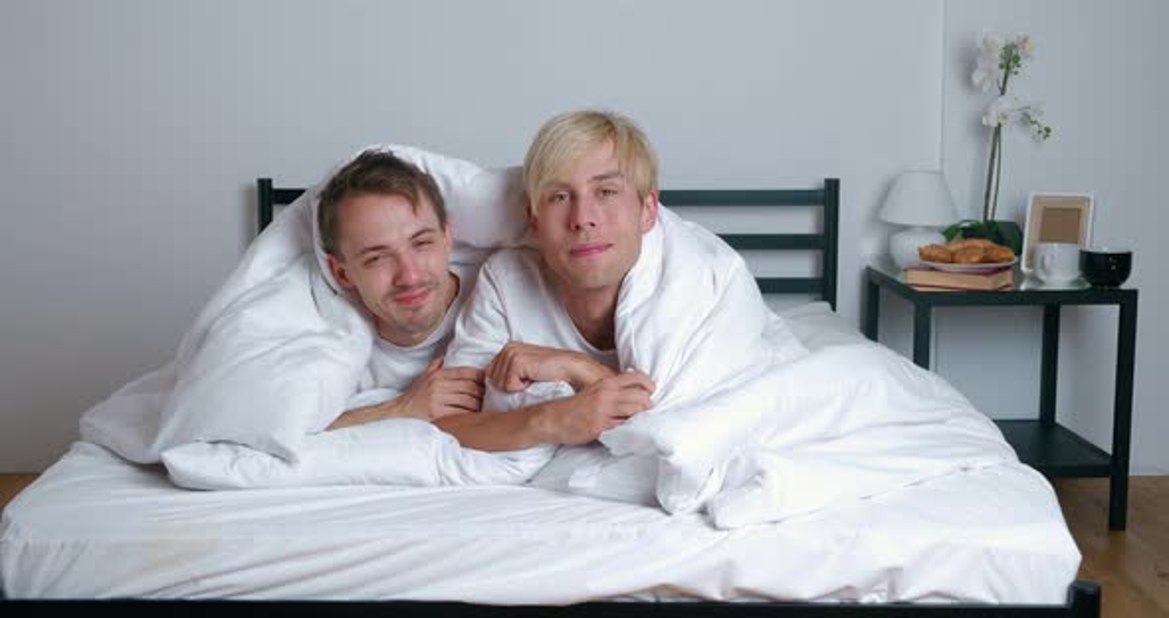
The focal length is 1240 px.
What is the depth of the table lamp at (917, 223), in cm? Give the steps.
Edges: (917, 169), (917, 266)
Real size: about 24.2 cm
Size in the image = 266 - 169 = 97 px
Distance from the camera = focal length * real size / size in the image = 1240 * 24.2 / 97 = 309.4 cm
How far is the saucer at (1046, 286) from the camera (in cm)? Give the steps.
Edges: (1017, 281), (1090, 285)
Real size: about 17.2 cm
Size in the image = sqrt((1090 - 1017)^2 + (285 - 281)^2) = 73 px
Distance from the camera = focal length * real size / size in the image = 1240 * 17.2 / 73 = 292.2 cm
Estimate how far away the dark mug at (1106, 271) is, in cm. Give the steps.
Edges: (1079, 268), (1132, 268)
Real size: about 12.2 cm
Size in the image = 1132 - 1079 = 53 px
Distance from the camera = focal length * real size / size in the image = 1240 * 12.2 / 53 = 285.4 cm
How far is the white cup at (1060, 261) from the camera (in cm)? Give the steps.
Edges: (1033, 264), (1080, 264)
Real size: about 11.0 cm
Size in the image = 1080 - 1033 = 47 px
Distance from the camera = focal length * real size / size in the image = 1240 * 11.0 / 47 = 290.2 cm
